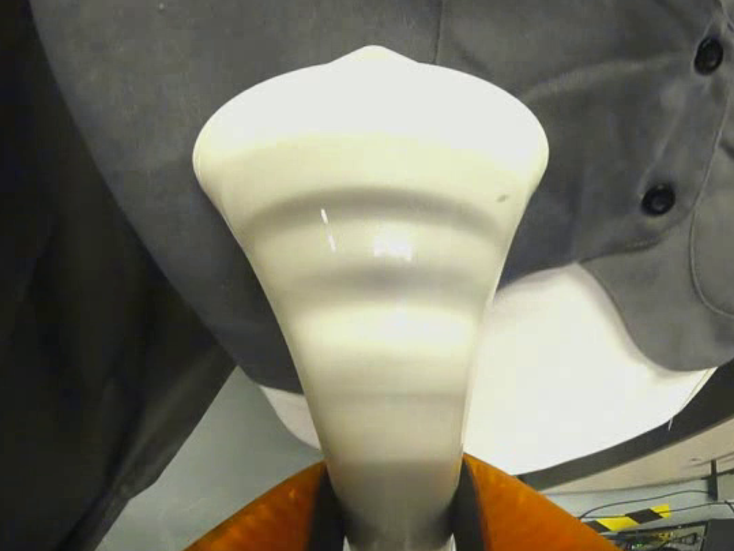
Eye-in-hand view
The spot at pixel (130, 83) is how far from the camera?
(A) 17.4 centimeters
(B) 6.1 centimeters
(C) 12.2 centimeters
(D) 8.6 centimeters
(C)
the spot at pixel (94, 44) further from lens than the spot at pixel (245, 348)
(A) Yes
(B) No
(B)
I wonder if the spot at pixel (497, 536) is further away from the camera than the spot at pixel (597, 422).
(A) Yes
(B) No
(B)
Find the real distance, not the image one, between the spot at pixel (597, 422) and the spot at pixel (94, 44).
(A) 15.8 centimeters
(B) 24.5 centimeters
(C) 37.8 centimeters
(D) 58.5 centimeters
(C)
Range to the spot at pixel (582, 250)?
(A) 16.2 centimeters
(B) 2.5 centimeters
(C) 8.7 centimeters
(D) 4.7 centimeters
(A)
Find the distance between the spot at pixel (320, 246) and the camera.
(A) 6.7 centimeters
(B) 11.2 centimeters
(B)
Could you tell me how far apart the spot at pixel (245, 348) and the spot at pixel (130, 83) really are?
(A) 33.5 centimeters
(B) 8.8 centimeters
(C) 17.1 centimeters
(C)
